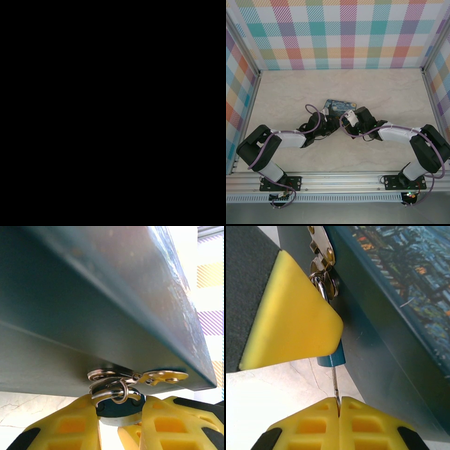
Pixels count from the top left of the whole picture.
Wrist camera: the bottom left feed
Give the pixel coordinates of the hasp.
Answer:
(161, 376)

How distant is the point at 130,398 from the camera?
3.36 inches

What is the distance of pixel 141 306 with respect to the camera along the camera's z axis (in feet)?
0.143

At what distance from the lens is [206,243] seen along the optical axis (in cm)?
66.5

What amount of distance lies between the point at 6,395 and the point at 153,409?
93 mm

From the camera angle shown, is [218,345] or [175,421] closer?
[175,421]

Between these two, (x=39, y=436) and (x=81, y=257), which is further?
(x=39, y=436)

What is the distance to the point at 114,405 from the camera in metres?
0.081

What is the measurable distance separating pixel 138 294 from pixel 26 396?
0.382 ft

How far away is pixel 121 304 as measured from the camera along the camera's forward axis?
0.038 meters

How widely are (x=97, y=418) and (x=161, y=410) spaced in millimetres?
26

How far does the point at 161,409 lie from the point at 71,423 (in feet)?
0.120

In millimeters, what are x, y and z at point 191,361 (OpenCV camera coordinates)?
(32, 9, 72)

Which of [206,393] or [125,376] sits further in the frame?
[206,393]

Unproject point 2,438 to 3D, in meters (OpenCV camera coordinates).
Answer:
(-0.067, 0.062, 0.114)

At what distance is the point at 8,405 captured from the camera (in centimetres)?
11.7

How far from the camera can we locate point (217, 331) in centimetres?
62.0

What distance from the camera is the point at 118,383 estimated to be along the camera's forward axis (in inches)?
3.02
